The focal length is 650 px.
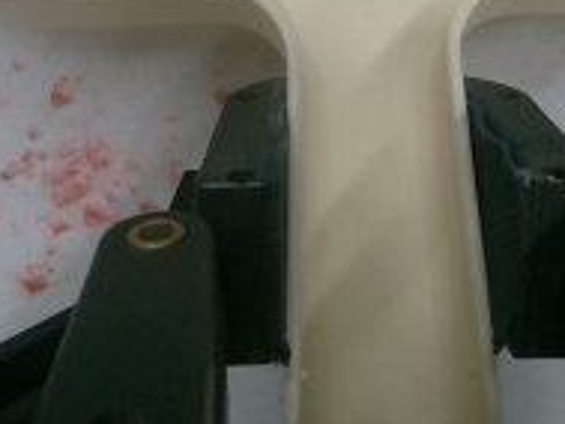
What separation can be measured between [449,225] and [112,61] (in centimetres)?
7.6

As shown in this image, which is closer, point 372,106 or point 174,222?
point 174,222

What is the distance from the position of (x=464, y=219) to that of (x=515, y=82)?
0.046 m

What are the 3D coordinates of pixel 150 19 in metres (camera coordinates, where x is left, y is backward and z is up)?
(0.021, -0.108, 0.032)

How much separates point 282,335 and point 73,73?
0.078 m

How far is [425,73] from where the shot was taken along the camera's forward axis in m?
0.108

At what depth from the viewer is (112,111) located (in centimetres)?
13.1

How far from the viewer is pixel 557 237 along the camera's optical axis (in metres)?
0.074

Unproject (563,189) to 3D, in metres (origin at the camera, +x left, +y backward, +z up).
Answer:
(-0.032, -0.072, 0.003)

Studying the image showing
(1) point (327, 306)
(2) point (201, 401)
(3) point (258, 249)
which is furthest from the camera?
(1) point (327, 306)

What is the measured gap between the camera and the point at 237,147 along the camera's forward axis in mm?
82

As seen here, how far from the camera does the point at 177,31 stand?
0.130m

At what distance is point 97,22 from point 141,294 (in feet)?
0.203

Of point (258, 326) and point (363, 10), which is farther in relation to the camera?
point (363, 10)

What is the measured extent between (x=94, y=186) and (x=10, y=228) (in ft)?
0.059

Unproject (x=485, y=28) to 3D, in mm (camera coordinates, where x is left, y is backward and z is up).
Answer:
(-39, -120, 35)

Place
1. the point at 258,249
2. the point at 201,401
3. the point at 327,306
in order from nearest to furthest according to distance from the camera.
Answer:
the point at 201,401 → the point at 258,249 → the point at 327,306

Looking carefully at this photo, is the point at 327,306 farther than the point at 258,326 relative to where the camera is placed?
Yes

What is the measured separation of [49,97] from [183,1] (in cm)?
4.6

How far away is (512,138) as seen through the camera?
81 mm

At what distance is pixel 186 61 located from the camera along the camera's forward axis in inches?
5.13

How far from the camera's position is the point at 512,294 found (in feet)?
0.259

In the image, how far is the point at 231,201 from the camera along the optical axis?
0.242 ft
